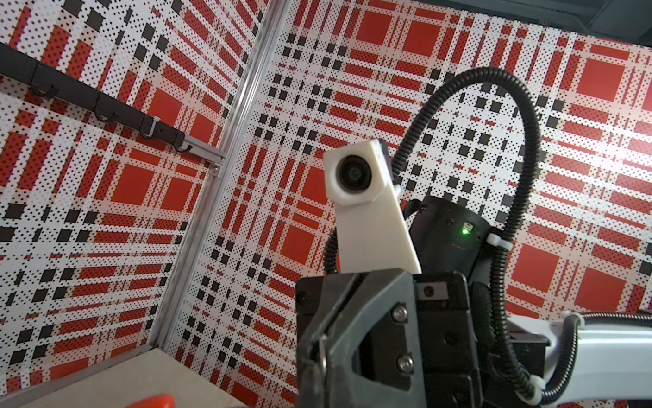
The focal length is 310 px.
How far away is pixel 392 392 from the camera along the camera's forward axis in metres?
0.130

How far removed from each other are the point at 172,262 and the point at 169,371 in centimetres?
23.0

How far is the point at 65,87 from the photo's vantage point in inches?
15.90

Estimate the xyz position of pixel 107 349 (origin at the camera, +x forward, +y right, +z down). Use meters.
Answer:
(0.668, -0.471, 0.292)

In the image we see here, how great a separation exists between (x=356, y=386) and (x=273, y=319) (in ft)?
2.187

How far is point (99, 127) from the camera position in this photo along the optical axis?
502 mm

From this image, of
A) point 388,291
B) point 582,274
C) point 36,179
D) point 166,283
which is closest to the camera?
point 388,291

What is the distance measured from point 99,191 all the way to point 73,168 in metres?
0.062

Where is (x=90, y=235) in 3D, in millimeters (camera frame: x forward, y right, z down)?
(558, -423, 53)

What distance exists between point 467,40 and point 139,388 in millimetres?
950

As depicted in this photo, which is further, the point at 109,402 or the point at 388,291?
the point at 109,402

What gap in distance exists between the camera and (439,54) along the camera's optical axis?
0.706 metres

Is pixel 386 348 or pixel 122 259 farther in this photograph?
pixel 122 259

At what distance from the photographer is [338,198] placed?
18.1 cm

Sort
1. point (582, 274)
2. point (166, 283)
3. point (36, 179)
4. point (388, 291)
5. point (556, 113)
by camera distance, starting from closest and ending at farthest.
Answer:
point (388, 291)
point (36, 179)
point (582, 274)
point (556, 113)
point (166, 283)

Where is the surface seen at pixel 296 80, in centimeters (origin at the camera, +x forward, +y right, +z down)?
(78.5, -7.5, -28.8)

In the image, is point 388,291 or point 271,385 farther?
point 271,385

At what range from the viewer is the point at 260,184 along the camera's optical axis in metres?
0.781

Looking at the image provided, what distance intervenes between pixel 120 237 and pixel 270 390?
0.452 m

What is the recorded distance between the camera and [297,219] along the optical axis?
74.9cm

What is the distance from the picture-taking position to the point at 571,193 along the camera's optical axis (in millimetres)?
616

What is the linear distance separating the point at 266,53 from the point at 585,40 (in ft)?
2.283

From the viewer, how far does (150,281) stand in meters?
0.726
